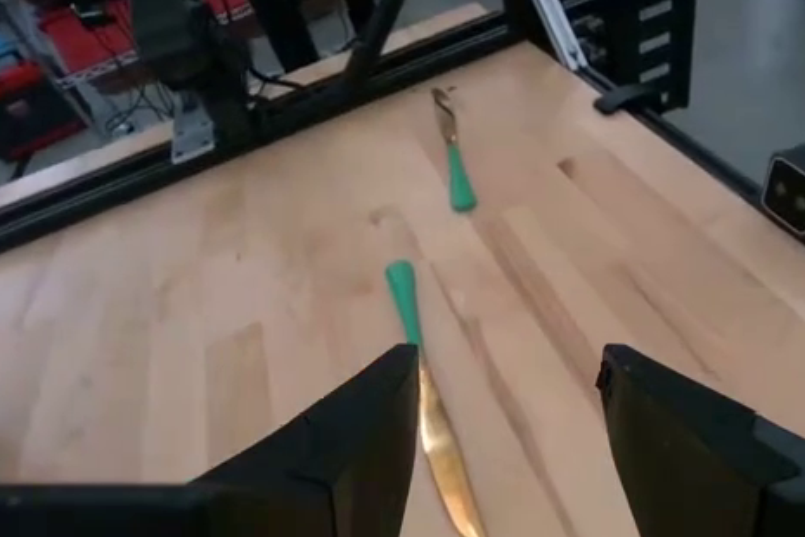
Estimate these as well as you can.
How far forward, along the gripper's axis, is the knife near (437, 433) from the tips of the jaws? Approx. 7.5 in.
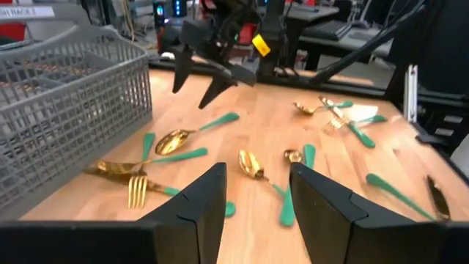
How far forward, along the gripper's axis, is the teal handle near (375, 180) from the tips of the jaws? Approx. 8.7 in.
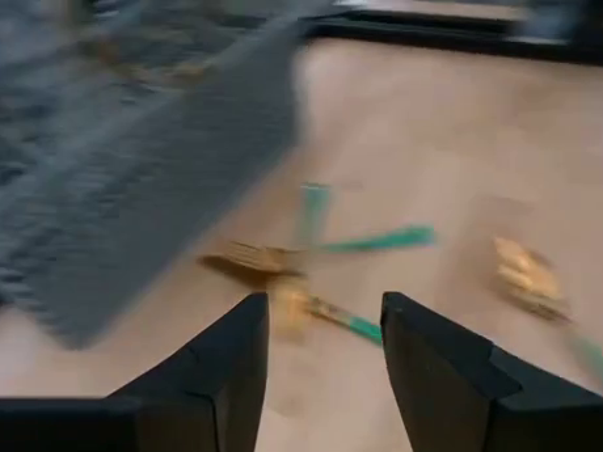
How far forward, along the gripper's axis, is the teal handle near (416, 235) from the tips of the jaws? Approx. 8.8 in.
